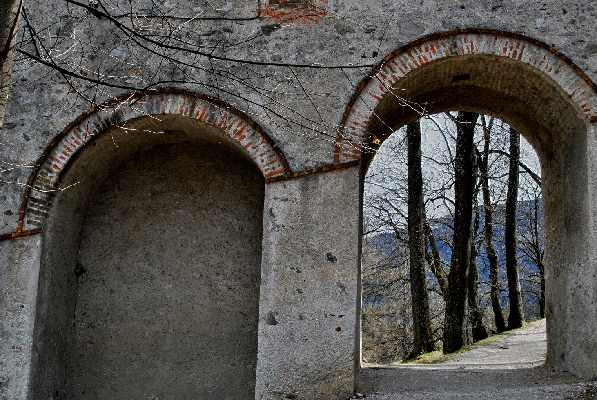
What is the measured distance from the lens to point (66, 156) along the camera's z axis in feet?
19.0

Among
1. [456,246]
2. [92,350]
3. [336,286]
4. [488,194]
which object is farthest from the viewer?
[488,194]

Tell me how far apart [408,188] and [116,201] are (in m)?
8.47

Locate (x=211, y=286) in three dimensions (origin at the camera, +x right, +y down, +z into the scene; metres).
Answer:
(-1.14, 1.12, 6.51)

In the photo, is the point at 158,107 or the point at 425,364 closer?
the point at 158,107

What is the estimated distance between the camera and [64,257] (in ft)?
20.2

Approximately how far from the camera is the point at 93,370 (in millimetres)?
6247

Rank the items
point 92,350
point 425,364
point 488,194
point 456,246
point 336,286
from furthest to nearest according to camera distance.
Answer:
point 488,194 > point 456,246 > point 425,364 > point 92,350 > point 336,286

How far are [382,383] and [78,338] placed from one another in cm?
384

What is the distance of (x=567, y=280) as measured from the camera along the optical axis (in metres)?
5.88

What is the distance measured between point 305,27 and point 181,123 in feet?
6.11

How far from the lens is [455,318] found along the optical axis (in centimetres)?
1034

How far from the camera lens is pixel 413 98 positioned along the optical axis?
6.52 meters

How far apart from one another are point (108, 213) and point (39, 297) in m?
1.51

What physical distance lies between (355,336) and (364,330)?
1220cm

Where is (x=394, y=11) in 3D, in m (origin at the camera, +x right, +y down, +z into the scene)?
(1.12, -2.19, 5.82)

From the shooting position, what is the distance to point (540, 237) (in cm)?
1725

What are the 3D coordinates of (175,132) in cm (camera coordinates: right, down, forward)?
(-159, -87, 650)

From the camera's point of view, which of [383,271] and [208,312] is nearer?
[208,312]

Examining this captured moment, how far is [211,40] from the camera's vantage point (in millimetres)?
5894

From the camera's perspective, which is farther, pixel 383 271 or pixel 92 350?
pixel 383 271

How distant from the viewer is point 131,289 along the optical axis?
255 inches

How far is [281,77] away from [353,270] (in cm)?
233
